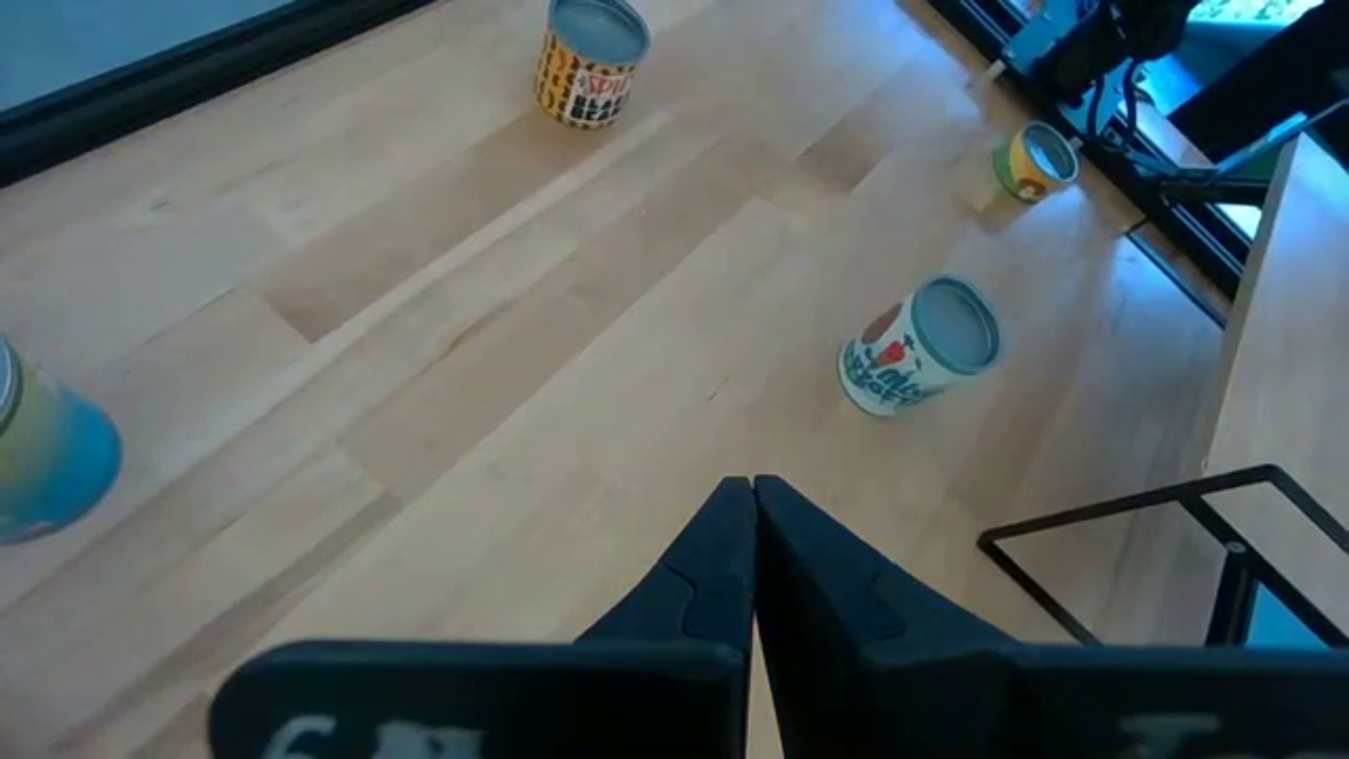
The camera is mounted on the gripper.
Measured end to end, the small can at (930, 344) is approximately 10.3 centimetres.
The distance between the lens and the small can at (930, 344) is 39.9 centimetres.
The span of the small can at (930, 344) from edge to edge is 5.9 centimetres.
